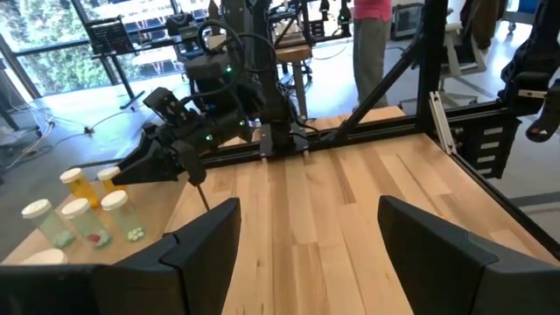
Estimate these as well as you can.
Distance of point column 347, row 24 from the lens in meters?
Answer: 1.92 meters
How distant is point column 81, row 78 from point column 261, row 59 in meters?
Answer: 4.40 meters
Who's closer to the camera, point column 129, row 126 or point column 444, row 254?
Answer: point column 444, row 254
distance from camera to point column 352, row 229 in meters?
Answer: 0.49 meters
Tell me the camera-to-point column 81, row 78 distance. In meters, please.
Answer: 3.89 meters
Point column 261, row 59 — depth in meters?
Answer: 0.58 meters
